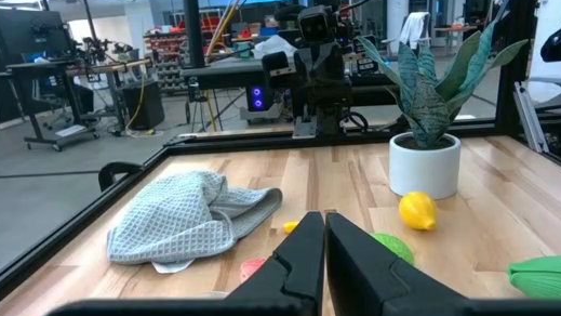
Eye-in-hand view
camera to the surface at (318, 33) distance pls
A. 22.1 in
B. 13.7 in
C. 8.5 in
A
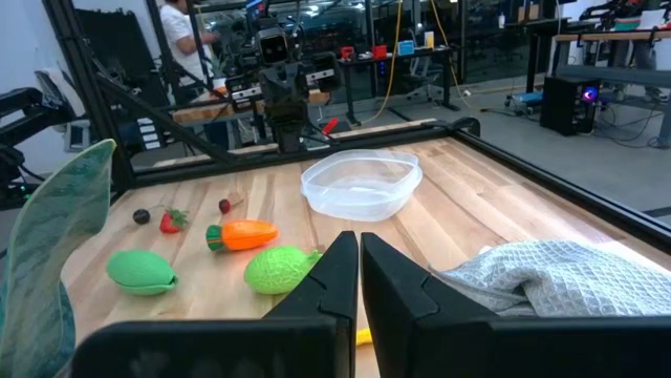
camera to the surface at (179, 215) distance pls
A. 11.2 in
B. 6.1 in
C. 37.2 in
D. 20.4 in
D
